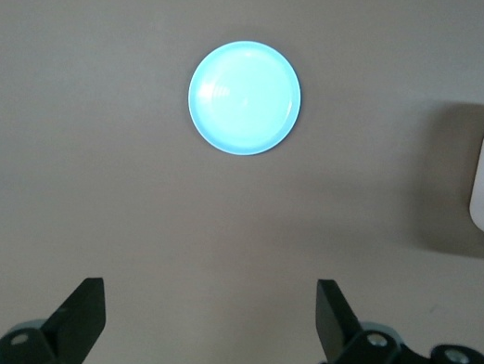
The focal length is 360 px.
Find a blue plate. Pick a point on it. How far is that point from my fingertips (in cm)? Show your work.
Where the fingertips would meet: pixel (210, 299), depth ≈ 16.4 cm
Blue plate: pixel (245, 98), depth ≈ 60.6 cm
Ahead = object depth - fingertip depth = 60.6 - 16.4 = 44.2 cm
Right of the fingertips ≈ 3.1 cm
Down from the fingertips ≈ -17.1 cm
Straight-line distance = √(ahead² + right² + down²) = √(44.2² + 3.1² + (-17.1)²) = 47.5 cm
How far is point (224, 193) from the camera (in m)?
0.632
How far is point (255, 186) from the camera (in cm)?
62.7
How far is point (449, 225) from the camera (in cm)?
61.4
